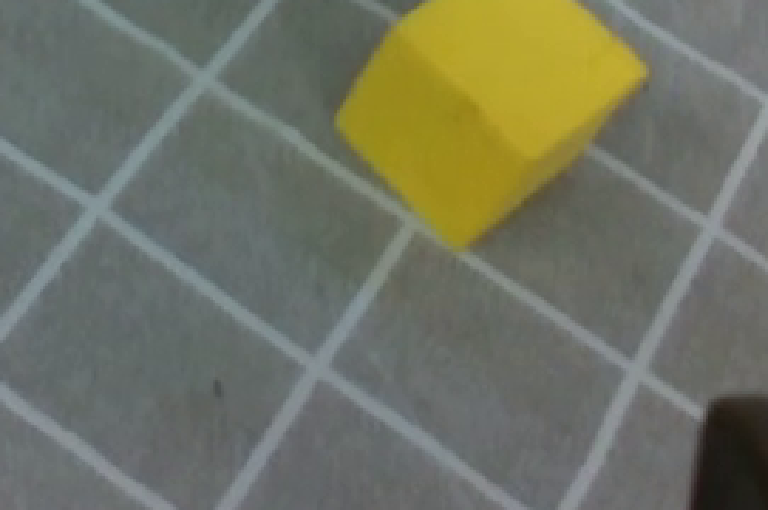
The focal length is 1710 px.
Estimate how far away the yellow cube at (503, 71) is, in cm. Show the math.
Actual size ≈ 4.9 cm
Opposite edges: (389, 187), (575, 0)
Size in the image = √((575 - 389)² + (187 - 0)²) = 264 px
Depth = focal length · actual size / size in the image = 1710 · 4.9 / 264 = 31.7 cm
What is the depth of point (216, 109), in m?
0.333
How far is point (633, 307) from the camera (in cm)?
33.0
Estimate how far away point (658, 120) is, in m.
0.357
